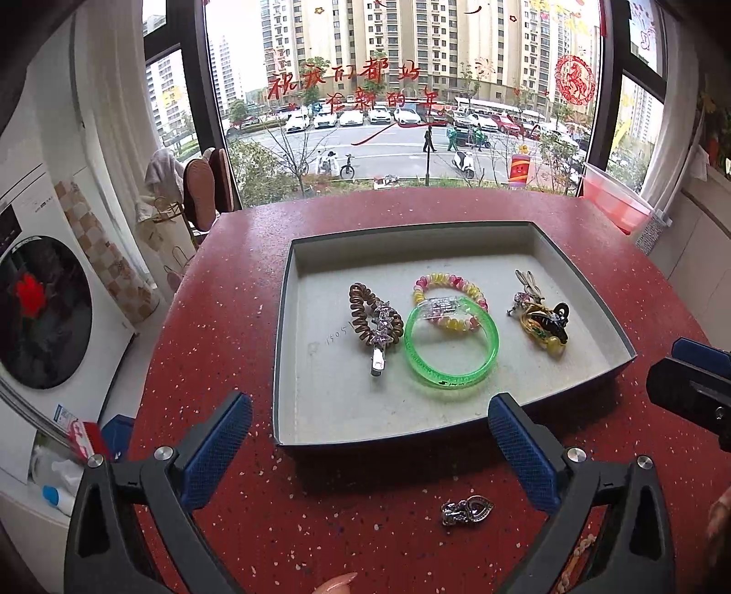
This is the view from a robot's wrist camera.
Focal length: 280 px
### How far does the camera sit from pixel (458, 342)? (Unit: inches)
Around 8.7 in

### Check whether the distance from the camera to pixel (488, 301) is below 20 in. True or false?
True

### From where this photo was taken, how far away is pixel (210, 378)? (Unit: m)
Around 0.210 m

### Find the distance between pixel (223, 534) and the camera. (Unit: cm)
Around 12.5 cm

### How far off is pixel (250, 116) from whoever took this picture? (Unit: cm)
Around 83.1 cm

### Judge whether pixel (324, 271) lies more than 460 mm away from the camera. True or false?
False

